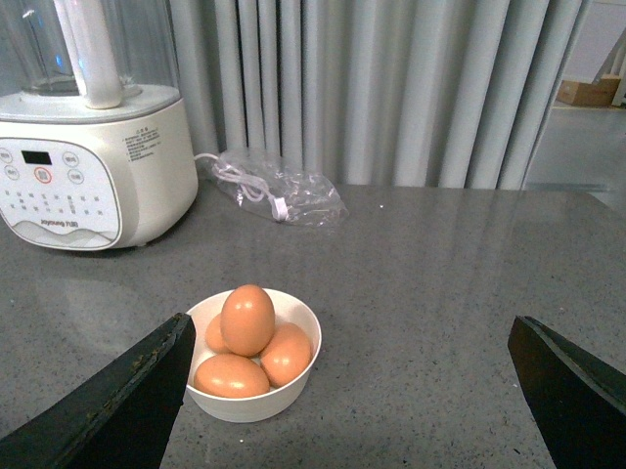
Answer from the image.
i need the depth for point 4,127 From where the picture was taken, point 4,127 is about 0.38 m away.
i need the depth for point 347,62 From where the picture was taken, point 347,62 is about 0.62 m away.
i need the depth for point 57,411 From where the picture was taken, point 57,411 is about 0.07 m away.
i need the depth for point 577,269 From where the picture was taken, point 577,269 is about 0.48 m away.
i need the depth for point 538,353 From where the picture was taken, point 538,353 is about 0.09 m away.
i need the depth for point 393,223 From where the picture was taken, point 393,223 is about 0.57 m away.
